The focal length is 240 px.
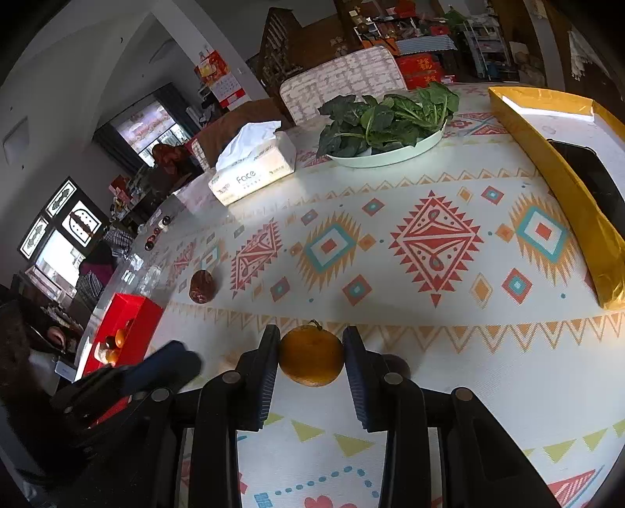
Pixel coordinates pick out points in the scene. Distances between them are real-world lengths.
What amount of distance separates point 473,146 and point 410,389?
26.1cm

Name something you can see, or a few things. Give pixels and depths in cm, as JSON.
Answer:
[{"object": "patterned tablecloth", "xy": [430, 352], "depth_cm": 11.6}, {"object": "orange", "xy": [311, 358], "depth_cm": 10.5}]

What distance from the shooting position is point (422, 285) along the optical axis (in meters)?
0.143

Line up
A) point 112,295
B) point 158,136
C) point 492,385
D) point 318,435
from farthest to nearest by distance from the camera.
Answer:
point 158,136 → point 112,295 → point 318,435 → point 492,385

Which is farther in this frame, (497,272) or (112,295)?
(112,295)

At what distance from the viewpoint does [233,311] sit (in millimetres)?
219

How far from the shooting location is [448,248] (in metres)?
0.148

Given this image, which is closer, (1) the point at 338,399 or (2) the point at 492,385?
(2) the point at 492,385

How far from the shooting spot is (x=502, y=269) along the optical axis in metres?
0.117

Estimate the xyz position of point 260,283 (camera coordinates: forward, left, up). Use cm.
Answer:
(22.3, 4.5, -1.3)

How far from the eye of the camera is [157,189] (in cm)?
292.2

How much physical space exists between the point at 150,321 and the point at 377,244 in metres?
0.303

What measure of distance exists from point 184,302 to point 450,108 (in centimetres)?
39.4

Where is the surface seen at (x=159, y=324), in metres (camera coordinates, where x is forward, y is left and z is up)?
(0.281, 0.208, -0.076)

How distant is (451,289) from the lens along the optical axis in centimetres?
13.1

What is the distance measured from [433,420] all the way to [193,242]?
412 millimetres

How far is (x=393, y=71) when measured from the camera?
0.515m

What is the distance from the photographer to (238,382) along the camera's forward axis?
74 mm
